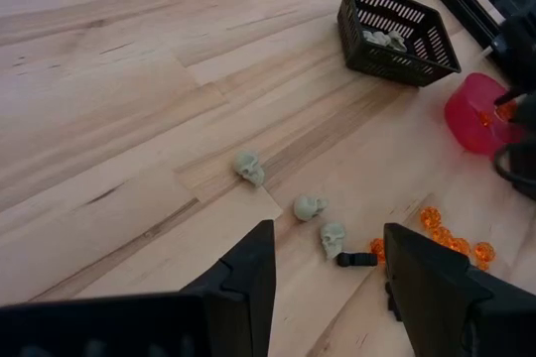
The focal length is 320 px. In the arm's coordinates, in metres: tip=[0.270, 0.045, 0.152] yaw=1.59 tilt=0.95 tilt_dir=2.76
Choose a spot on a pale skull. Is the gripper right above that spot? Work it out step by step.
Pale skull: pixel (332, 231)
Spot straight below the gripper: (227, 300)
Offset right in the picture: about 0.077 m
Offset up in the picture: about 0.060 m
Picture right, in the arm's axes = (cos(yaw), sin(yaw)) = (cos(1.59), sin(1.59)) = (-0.019, 1.000)
Picture up, in the arm's axes = (-sin(yaw), cos(yaw)) = (-1.000, -0.019)
Move = offset right * picture right + offset up * picture up = 0.077 * (-0.019, 1.000) + 0.060 * (-1.000, -0.019) = (-0.061, 0.076) m
Goal = tip + move = (0.270, 0.045) + (-0.061, 0.076) = (0.209, 0.121) m
Distance to move = sqrt((-0.061)^2 + 0.076^2) = 0.097 m
Lined up (within 0.02 m)? 0.097 >= 0.02, so no
